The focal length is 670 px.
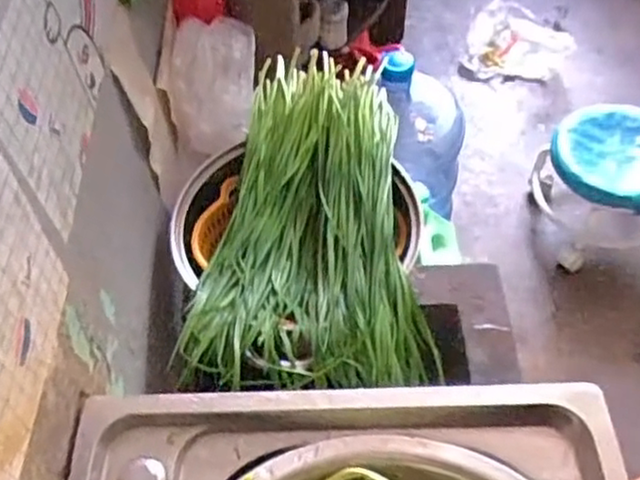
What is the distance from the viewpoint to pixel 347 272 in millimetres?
775

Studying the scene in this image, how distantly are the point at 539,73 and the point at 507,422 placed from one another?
147.8 centimetres

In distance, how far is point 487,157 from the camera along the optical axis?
1.641m

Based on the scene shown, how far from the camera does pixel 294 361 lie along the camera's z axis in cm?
71.5

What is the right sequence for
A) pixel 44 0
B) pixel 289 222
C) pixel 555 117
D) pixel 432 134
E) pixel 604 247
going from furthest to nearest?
pixel 555 117 → pixel 604 247 → pixel 432 134 → pixel 289 222 → pixel 44 0

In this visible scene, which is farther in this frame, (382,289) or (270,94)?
(270,94)

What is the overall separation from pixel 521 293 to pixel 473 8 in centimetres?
100.1

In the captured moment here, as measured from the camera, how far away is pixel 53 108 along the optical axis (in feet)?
1.725

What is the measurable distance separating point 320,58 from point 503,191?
0.789 meters

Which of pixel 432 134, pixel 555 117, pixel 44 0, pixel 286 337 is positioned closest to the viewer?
pixel 44 0

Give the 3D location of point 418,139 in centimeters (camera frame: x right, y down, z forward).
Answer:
(18.2, -18.7, 124.5)

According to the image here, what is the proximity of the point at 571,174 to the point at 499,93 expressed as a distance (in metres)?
0.554

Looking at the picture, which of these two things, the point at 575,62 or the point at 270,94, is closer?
the point at 270,94

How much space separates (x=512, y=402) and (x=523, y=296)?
0.942 metres

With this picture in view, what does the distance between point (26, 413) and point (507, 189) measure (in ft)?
4.332

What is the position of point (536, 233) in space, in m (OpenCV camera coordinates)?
(0.483, -0.015, 1.512)

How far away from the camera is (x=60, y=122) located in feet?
1.767

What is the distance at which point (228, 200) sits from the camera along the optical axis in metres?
0.902

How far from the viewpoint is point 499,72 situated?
1.869 m

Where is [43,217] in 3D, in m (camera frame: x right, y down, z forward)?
(-0.209, -0.017, 0.498)

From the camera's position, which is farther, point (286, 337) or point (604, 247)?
point (604, 247)

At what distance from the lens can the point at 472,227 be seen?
1.546 m

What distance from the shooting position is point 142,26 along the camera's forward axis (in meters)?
0.811
